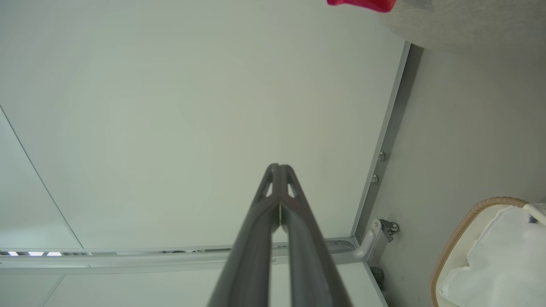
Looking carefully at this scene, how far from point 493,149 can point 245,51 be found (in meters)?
0.615

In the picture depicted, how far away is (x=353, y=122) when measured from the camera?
0.677m

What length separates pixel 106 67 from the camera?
1.770ft

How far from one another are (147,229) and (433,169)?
1018mm

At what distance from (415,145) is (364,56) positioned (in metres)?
0.319

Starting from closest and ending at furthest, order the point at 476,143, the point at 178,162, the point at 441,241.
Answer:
the point at 476,143, the point at 441,241, the point at 178,162

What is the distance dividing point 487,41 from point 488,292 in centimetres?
44.5

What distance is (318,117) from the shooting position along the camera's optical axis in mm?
662

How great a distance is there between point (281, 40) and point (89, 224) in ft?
3.147

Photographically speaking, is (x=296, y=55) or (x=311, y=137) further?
(x=311, y=137)

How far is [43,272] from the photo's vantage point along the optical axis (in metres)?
0.696

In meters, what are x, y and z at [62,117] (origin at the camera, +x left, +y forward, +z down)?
(0.615, 0.582, -0.103)

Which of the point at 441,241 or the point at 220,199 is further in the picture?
the point at 220,199

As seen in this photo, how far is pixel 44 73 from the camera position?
0.524 m

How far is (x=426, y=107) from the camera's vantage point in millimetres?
598

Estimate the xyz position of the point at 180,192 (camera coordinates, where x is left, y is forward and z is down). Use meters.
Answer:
(0.330, 0.747, 0.145)

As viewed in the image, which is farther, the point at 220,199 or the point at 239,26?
the point at 220,199

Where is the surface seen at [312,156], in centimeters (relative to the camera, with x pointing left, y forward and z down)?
(-14.1, 72.8, 1.3)

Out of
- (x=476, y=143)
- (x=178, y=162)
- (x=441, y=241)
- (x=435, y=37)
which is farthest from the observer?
(x=178, y=162)

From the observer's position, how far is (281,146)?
70.1 cm

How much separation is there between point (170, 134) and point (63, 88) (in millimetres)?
304

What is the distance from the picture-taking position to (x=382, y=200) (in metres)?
0.823

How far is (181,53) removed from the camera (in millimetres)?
549
